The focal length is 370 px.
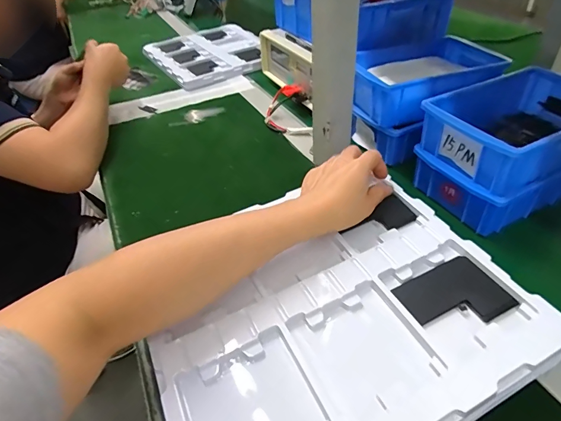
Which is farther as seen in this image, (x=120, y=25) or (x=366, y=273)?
(x=120, y=25)

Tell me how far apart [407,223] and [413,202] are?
28mm

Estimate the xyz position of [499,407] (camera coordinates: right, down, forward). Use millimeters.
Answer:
(176, 158, 298)

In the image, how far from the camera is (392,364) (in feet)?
0.986

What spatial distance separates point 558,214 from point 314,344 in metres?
0.404

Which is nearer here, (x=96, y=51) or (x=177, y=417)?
(x=177, y=417)

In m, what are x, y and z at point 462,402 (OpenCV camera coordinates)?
(0.131, 0.138, 0.267)

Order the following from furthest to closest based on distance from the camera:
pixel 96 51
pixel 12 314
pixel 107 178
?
pixel 96 51 → pixel 107 178 → pixel 12 314

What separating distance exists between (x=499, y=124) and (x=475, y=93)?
5.4cm

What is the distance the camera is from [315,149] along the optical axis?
1.802ft

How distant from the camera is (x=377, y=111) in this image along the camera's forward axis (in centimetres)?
50.2

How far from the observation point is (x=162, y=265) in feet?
0.956

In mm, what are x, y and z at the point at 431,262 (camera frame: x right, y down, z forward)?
(150, 52, 368)

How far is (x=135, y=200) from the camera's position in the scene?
1.674ft

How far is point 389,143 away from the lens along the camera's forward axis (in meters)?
0.525

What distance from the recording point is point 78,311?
25.6 cm

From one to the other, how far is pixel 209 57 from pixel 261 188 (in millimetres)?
487

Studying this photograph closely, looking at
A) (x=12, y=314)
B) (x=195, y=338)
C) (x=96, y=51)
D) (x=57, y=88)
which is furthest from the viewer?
(x=57, y=88)

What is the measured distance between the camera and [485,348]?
0.298 m

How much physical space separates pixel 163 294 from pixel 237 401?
0.102 metres

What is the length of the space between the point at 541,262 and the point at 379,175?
0.822ft

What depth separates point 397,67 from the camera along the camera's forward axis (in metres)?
0.580

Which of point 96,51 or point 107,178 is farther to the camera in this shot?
point 96,51
